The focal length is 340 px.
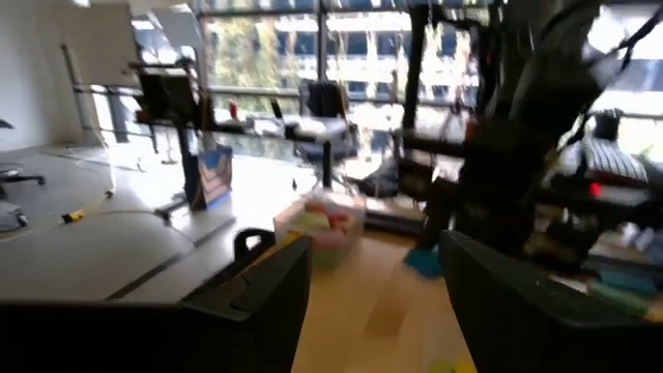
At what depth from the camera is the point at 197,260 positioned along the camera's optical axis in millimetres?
2187

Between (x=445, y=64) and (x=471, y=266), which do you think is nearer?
(x=471, y=266)

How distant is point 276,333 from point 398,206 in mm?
812

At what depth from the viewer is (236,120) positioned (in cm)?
247.3

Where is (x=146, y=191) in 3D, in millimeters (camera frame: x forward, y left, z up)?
(3247, 1832, -14)

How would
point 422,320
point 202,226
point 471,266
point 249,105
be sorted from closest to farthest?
point 471,266 < point 422,320 < point 202,226 < point 249,105

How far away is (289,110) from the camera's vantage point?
148.76 inches

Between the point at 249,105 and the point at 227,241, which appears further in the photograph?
the point at 249,105

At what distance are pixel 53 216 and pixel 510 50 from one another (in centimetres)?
339.4

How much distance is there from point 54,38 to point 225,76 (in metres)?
2.177

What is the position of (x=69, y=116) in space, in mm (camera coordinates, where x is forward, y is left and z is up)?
(4417, 3526, 975)

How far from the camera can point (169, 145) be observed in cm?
399.1

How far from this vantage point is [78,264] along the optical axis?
2.085m

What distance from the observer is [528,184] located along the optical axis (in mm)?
297

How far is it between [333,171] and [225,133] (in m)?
0.826

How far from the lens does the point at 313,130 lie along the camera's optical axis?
2.221 m

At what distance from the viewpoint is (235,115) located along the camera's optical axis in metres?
2.670

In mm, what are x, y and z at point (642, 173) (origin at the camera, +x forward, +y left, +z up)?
(898, -835, 44)

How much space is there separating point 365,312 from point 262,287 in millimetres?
476

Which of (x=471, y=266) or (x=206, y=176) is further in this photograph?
(x=206, y=176)

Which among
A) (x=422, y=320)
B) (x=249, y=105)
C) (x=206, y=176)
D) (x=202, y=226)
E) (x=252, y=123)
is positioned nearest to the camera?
(x=422, y=320)

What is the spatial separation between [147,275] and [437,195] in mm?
2154

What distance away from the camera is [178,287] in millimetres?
1923
